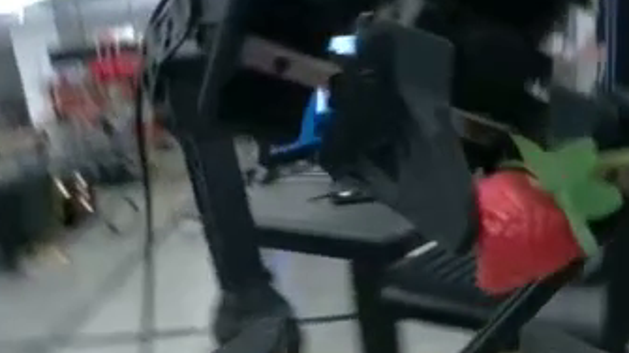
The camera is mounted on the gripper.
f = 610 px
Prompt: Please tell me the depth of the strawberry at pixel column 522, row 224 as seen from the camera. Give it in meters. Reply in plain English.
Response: The z-distance from the camera to the strawberry at pixel column 522, row 224 is 0.158 m.

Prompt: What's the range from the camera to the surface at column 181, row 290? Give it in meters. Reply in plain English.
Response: From the lens, the surface at column 181, row 290 is about 3.516 m away.

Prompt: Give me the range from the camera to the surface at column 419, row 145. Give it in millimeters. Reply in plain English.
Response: Seen from the camera, the surface at column 419, row 145 lies at a depth of 185 mm.

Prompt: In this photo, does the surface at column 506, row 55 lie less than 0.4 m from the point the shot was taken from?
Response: Yes.

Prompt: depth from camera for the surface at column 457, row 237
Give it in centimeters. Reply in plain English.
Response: The surface at column 457, row 237 appears at a camera distance of 16.4 cm.

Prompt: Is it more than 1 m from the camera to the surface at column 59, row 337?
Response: Yes.

